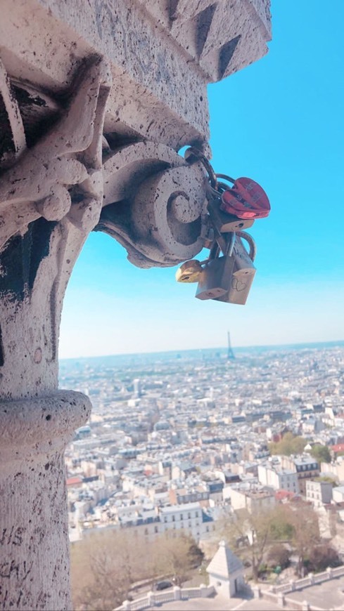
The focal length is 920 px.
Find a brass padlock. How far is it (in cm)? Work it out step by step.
Location: (240, 271)
Endpoints: (236, 303), (247, 233)
Size in the image = √((247 − 236)² + (303 − 233)²) = 71 px
Real size ≈ 7.3 cm
Distance from the camera = focal length × real size / size in the image = 920 × 7.3 / 71 = 94.6 cm
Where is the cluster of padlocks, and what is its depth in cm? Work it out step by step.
Location: (226, 237)
Endpoints: (221, 300), (229, 176)
Size in the image = √((229 − 221)² + (300 − 176)²) = 124 px
Real size ≈ 12.7 cm
Distance from the camera = focal length × real size / size in the image = 920 × 12.7 / 124 = 94.2 cm
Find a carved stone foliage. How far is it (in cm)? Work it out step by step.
Location: (153, 204)
Endpoints: (131, 145), (176, 263)
Size in the image = √((176 − 131)² + (263 − 145)²) = 126 px
Real size ≈ 12.6 cm
Distance from the camera = focal length × real size / size in the image = 920 × 12.6 / 126 = 92.0 cm
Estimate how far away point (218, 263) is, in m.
0.950
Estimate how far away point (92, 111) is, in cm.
85.0
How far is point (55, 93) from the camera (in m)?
0.853
